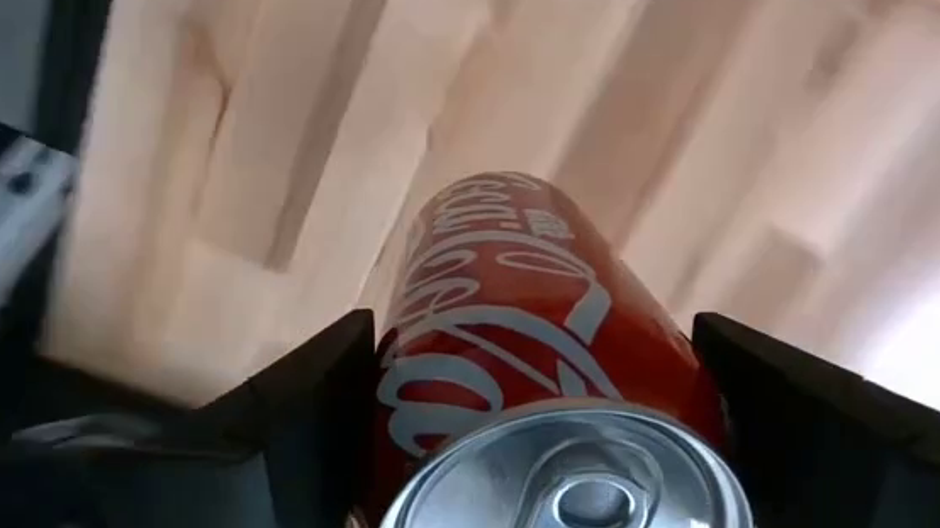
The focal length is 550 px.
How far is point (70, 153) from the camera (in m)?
0.22
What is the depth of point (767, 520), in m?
0.08
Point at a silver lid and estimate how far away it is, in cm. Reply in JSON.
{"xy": [582, 474], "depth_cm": 7.2}
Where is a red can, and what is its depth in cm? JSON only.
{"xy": [530, 323], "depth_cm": 8.0}
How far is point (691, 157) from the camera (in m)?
0.23
